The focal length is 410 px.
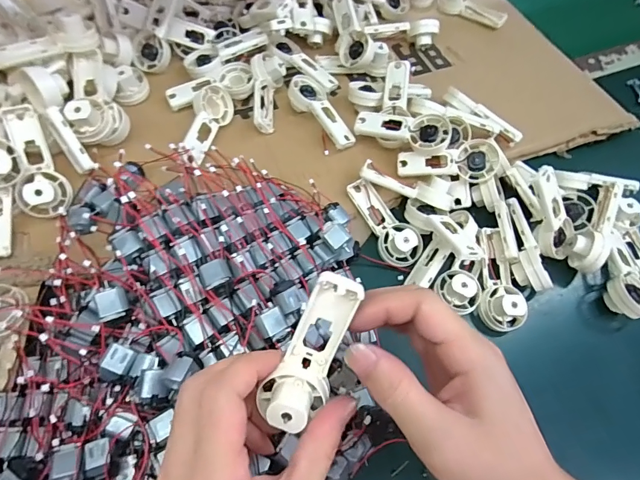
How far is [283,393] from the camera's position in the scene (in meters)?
0.216

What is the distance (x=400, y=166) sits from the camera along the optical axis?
1.343ft

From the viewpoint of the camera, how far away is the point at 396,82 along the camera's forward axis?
425mm

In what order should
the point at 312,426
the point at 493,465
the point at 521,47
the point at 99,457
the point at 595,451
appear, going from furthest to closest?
the point at 521,47
the point at 595,451
the point at 99,457
the point at 312,426
the point at 493,465

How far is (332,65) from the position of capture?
0.481 m

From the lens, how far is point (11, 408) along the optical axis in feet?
0.967

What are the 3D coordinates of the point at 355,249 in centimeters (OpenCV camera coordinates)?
(3.3, 0.9, 37.9)

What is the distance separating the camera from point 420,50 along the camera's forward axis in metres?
0.509

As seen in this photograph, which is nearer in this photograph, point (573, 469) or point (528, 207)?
point (528, 207)

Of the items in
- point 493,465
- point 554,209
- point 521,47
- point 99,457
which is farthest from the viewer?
point 521,47

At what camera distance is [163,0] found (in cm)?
42.3

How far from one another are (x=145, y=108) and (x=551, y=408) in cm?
54.8

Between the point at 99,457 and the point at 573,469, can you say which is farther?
the point at 573,469

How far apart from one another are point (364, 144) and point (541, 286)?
21.6 cm

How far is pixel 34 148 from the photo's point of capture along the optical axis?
0.353 meters

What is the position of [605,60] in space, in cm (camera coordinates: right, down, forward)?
(37.2, -23.5, 53.4)

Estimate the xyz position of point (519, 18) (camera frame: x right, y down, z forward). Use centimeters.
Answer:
(26.1, -28.9, 53.4)

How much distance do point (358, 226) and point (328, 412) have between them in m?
0.212

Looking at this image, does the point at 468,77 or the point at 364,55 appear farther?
the point at 468,77

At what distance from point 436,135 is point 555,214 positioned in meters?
0.131

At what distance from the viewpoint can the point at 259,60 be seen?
16.98 inches

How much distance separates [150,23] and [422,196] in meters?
0.337

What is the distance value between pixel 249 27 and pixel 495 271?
378 millimetres
